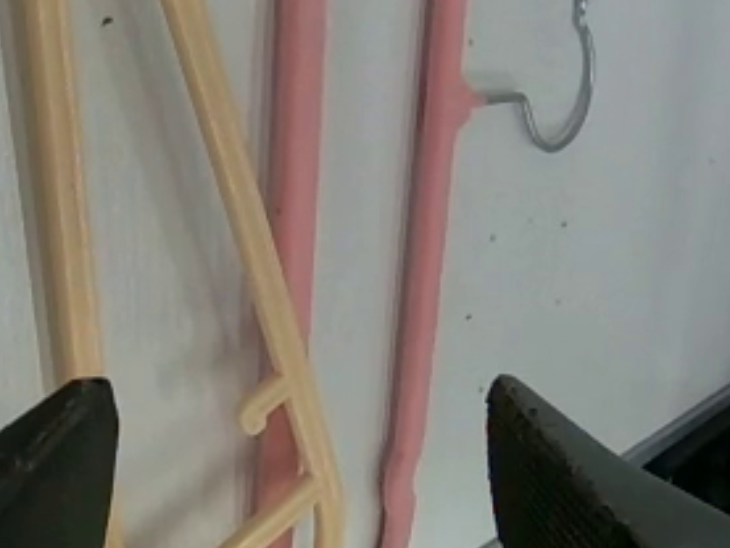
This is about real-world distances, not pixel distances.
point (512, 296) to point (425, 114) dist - 90 millimeters
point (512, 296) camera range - 363 millimeters
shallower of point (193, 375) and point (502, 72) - point (193, 375)
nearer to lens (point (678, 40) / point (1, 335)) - point (1, 335)
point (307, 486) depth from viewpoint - 266 millimeters
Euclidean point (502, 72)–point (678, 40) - 123 millimeters
